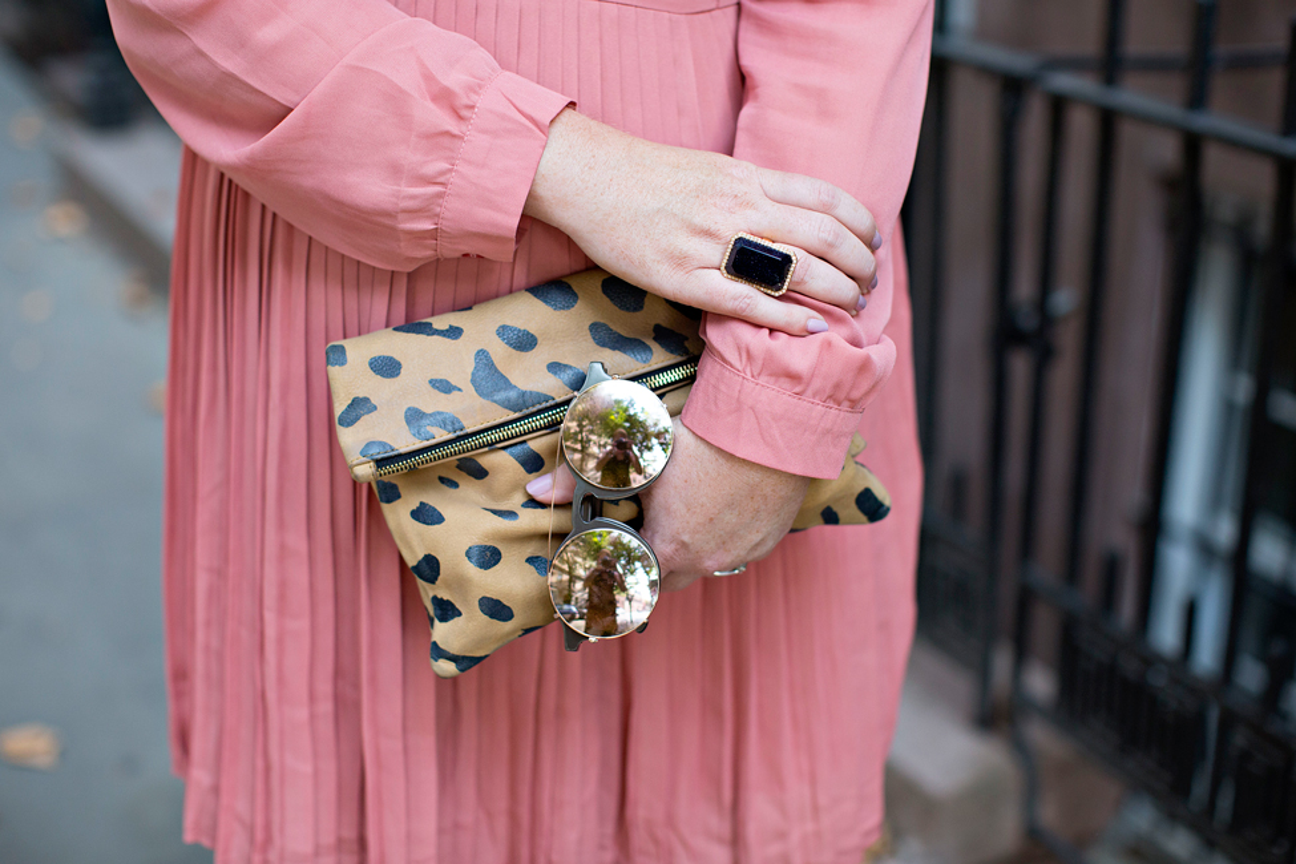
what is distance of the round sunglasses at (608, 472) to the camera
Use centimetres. It's roughly 80.6 centimetres from the lens.
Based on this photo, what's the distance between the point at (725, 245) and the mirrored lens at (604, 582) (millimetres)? Approximately 168 millimetres.
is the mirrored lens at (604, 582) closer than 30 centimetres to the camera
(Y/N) N
